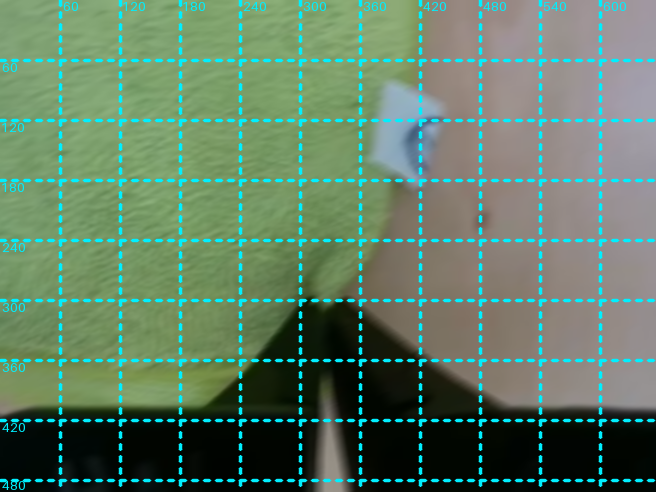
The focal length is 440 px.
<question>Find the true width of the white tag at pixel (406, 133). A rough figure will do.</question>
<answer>Around 13 mm</answer>
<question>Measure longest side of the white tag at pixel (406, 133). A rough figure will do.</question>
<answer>Around 18 mm</answer>
